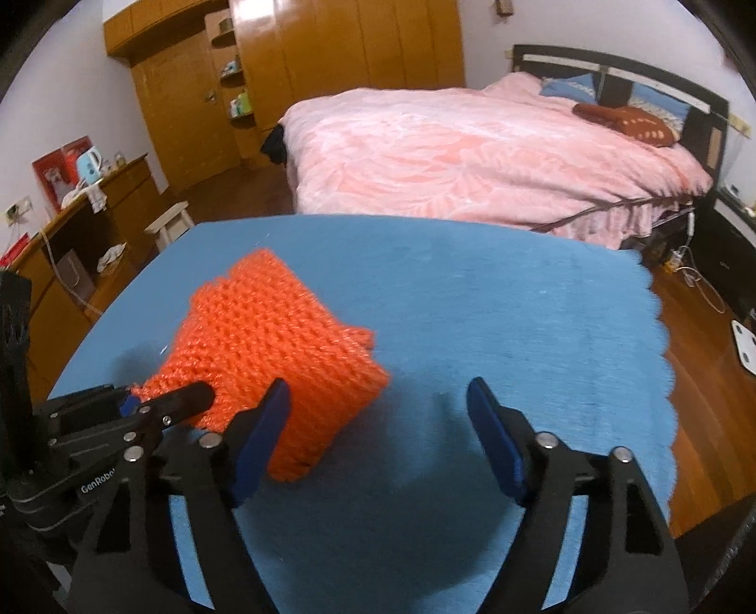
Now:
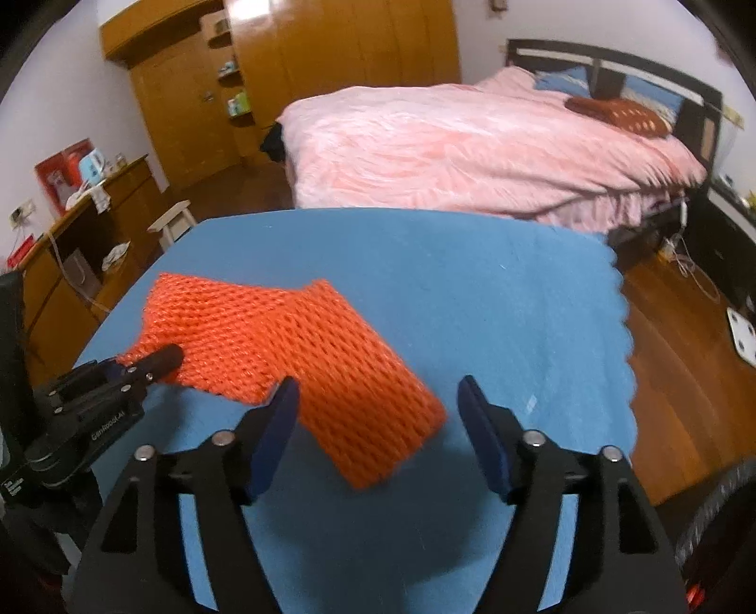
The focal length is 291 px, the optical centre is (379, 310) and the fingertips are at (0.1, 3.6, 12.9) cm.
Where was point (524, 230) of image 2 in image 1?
[554, 245]
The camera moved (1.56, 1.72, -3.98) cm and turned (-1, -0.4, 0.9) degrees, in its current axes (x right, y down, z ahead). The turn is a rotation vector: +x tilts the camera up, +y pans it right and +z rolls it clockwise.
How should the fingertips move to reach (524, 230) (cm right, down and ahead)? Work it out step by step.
Same point in image 1: (554, 245)
Lens distortion: too large to triangulate
Depth by eye ≈ 26.5 cm
Right of the camera ≈ 14.9 cm
Down from the camera ≈ -8.2 cm
From the fingertips = (right, down, depth) - fingertips = (14.9, -8.2, 26.5) - (0.1, 3.6, 12.9) = (14.8, -11.8, 13.6) cm
Between the fingers? no
